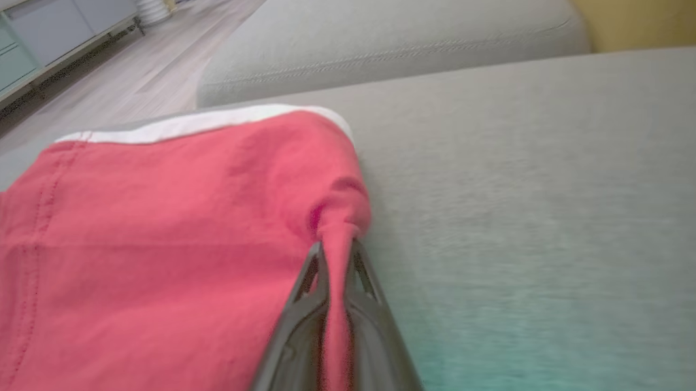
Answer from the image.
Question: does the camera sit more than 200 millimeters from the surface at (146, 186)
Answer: No

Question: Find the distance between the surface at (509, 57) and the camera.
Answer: 408 millimeters

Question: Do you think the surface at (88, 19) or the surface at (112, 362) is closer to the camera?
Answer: The surface at (112, 362)

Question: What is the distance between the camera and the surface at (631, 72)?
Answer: 215 millimeters

